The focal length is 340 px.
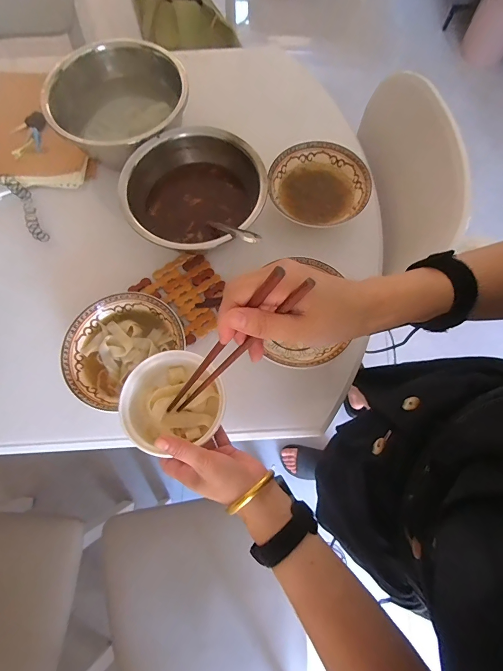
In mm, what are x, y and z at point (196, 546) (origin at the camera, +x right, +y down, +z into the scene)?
(-120, 463, 747)

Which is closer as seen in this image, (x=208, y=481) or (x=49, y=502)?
(x=208, y=481)

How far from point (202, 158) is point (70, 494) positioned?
3.824ft

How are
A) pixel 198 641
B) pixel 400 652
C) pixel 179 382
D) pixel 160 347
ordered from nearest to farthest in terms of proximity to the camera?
pixel 400 652
pixel 179 382
pixel 160 347
pixel 198 641

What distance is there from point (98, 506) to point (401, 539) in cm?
113.0

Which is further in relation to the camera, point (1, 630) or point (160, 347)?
point (1, 630)

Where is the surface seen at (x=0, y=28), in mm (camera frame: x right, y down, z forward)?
(-743, -907, 1006)

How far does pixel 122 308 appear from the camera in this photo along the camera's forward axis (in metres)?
0.545

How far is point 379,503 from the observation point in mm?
373

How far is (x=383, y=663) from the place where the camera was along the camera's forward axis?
0.284 metres

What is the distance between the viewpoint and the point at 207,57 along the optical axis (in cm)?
76.7

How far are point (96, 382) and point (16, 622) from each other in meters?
0.668

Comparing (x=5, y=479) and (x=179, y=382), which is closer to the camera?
(x=179, y=382)

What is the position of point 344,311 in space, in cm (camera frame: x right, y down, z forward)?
(6.8, -1.8, 24.9)

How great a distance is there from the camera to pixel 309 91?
72.0 centimetres

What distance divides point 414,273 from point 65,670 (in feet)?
4.578

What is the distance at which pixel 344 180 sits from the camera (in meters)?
0.622

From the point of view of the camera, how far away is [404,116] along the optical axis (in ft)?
2.066

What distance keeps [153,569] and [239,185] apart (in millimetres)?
780

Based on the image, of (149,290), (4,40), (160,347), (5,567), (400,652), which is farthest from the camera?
(4,40)

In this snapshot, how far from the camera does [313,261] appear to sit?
547mm

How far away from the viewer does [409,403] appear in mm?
405

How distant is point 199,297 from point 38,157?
0.468 m
